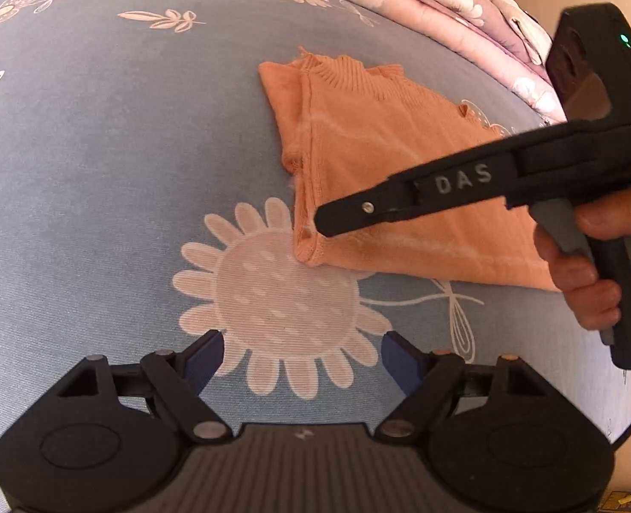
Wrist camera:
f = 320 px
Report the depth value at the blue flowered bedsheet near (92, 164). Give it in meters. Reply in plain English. Looks like 0.190 meters.
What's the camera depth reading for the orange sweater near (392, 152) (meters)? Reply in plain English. Around 0.268 meters.
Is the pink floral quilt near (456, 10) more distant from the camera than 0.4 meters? yes
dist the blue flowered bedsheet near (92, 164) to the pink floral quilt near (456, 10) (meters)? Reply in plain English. I'd say 0.842 meters.
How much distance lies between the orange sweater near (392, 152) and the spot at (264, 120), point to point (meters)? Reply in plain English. 0.118 meters
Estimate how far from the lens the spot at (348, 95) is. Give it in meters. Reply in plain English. Around 0.292 meters.
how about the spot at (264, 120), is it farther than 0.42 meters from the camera no
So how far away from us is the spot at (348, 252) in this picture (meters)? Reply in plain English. Approximately 0.227 meters.
